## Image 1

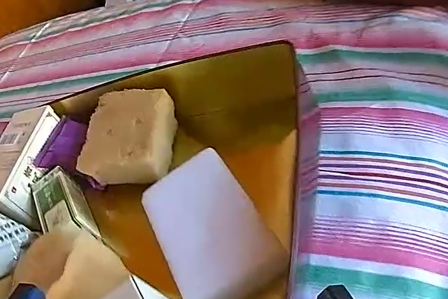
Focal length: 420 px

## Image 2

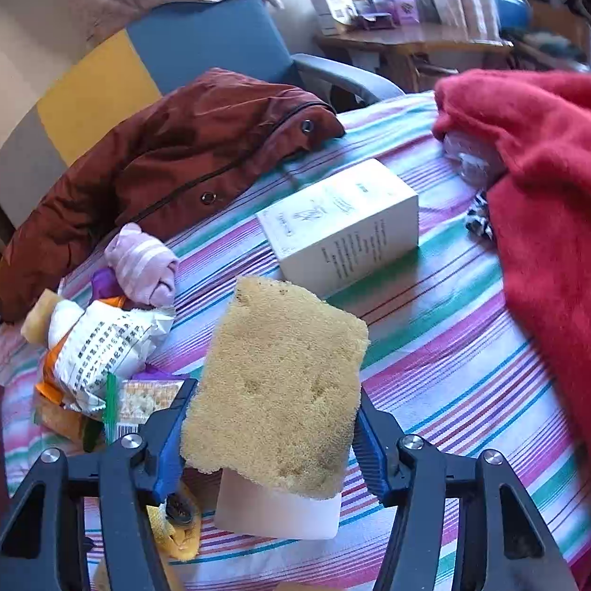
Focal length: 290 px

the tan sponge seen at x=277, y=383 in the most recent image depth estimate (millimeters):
99
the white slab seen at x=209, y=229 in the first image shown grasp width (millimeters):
55
